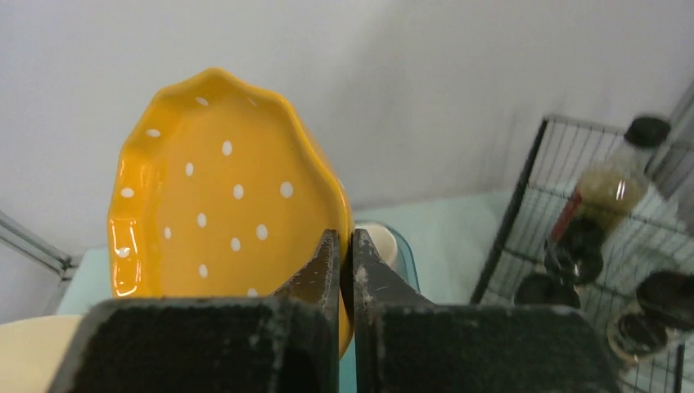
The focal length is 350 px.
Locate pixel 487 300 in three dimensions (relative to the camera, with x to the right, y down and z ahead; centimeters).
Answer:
(20.6, 15.4, 52.5)

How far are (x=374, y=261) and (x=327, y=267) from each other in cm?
1.4

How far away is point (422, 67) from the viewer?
1.533 ft

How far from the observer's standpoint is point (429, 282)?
0.573 m

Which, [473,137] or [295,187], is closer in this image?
[295,187]

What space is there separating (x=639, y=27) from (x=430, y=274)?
443mm

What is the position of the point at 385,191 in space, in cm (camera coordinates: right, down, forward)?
(6.5, -1.3, 65.6)

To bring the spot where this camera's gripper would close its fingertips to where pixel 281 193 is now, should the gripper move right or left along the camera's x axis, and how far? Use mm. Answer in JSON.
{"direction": "left", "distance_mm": 33}

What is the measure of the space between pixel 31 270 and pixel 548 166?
1.016 meters

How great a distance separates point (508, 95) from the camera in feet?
1.692

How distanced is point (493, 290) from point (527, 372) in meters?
0.559

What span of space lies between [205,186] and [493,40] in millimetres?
411

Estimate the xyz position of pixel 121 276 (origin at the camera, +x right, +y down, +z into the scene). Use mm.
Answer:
(-146, 50, 224)

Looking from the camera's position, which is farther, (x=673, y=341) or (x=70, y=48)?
(x=70, y=48)

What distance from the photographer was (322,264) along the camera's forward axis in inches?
4.07

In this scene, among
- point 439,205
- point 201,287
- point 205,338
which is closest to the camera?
point 205,338

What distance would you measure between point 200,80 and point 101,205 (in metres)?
0.576

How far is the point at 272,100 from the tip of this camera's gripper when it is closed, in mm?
74

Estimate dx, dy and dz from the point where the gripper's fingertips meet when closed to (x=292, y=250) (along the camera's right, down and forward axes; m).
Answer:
(-0.026, 0.008, 0.017)

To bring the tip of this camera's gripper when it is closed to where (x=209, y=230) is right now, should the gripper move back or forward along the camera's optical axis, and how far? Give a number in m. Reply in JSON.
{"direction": "forward", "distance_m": 0.050}

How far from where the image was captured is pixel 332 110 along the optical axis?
0.507 m

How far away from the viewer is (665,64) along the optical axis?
1.634ft

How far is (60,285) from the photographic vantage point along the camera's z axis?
2.409ft

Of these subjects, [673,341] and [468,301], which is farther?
[468,301]

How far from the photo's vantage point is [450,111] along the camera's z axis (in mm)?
529

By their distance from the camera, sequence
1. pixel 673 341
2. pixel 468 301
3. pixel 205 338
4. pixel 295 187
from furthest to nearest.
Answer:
pixel 468 301 > pixel 673 341 > pixel 295 187 > pixel 205 338

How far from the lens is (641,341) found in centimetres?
35.7
